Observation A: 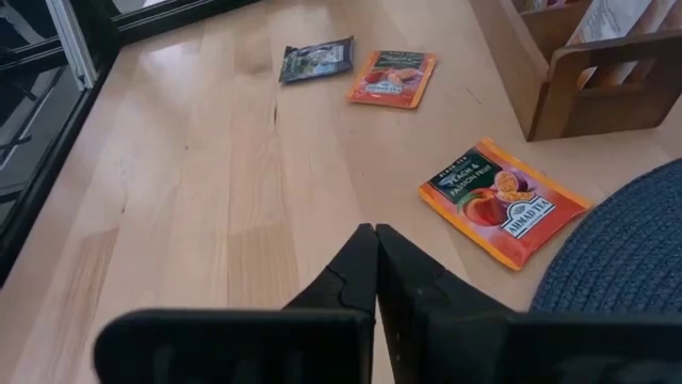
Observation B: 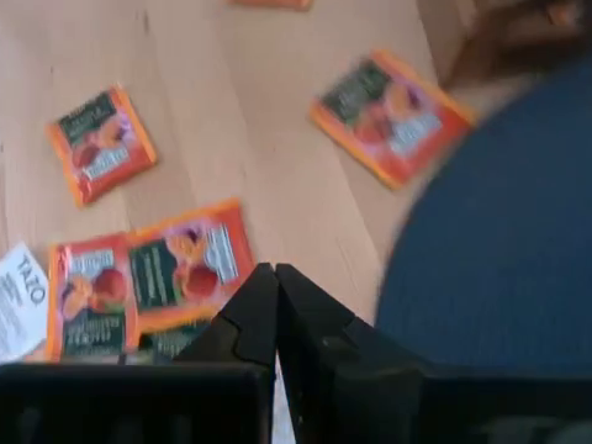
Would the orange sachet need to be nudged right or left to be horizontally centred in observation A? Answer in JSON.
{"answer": "left"}
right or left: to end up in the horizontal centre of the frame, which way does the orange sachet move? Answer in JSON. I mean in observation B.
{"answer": "right"}
